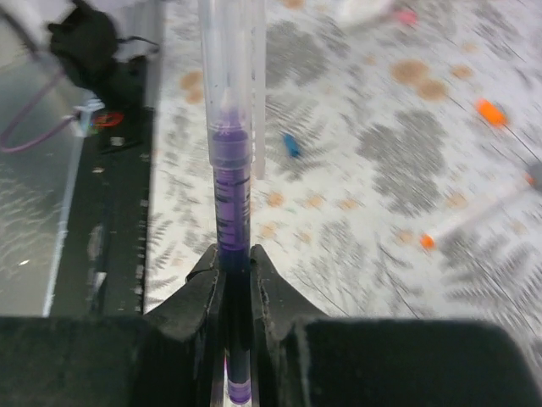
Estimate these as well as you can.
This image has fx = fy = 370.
In camera coordinates, point x=223, y=96 has a depth of 8.7 centimetres.
In camera coordinates, point x=475, y=49 has a depth of 43.6 centimetres.
In camera coordinates, point x=264, y=166 has a depth of 43.0 centimetres.
In camera coordinates, point x=500, y=91 has a depth of 40.0 centimetres.
In camera coordinates, point x=143, y=126 has a depth of 51.8 centimetres.
In camera coordinates, point x=434, y=301 has a depth of 31.3 centimetres.
